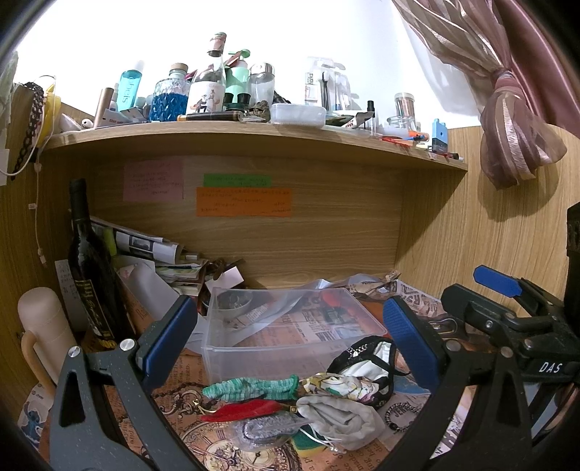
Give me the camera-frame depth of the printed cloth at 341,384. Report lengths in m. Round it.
0.19 m

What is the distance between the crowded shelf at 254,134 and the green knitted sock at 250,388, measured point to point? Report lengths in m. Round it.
0.29 m

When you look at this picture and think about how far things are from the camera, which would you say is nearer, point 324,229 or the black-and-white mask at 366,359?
the black-and-white mask at 366,359

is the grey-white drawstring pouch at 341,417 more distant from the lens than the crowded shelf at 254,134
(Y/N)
N

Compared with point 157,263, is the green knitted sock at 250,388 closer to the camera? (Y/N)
Y

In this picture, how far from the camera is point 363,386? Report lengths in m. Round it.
0.20 m

